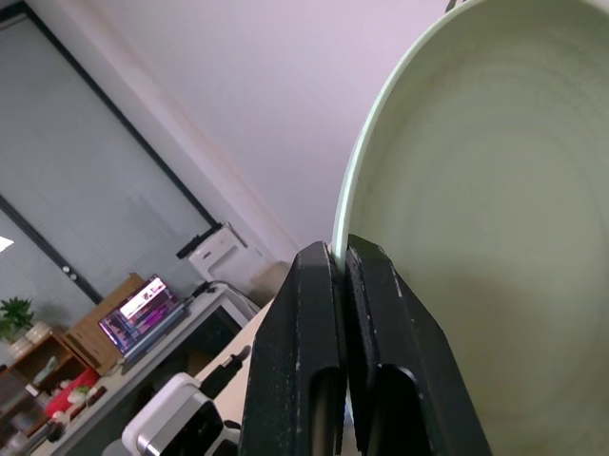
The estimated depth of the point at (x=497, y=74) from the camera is 134 millimeters.
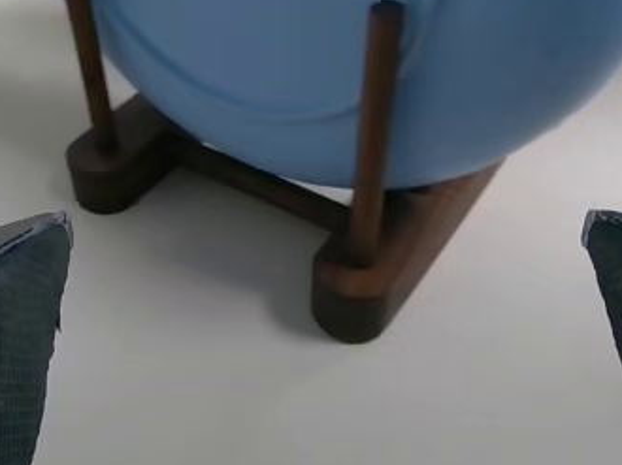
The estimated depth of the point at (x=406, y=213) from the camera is 220 millimeters.
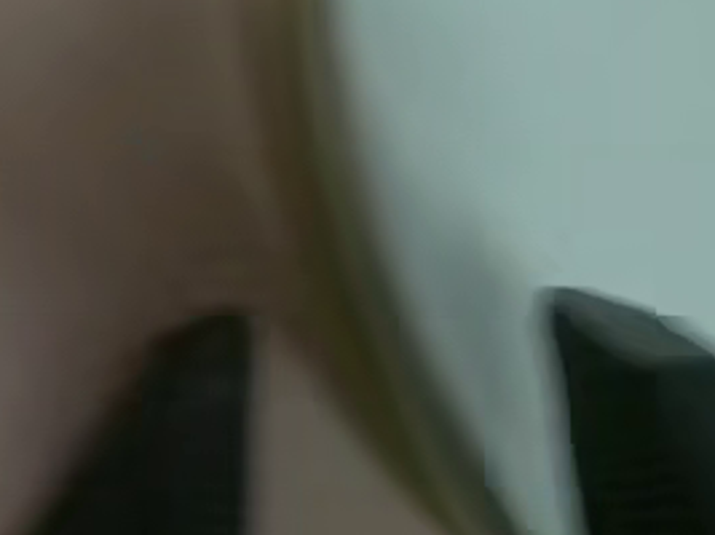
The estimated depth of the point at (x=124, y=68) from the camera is 103 millimeters.
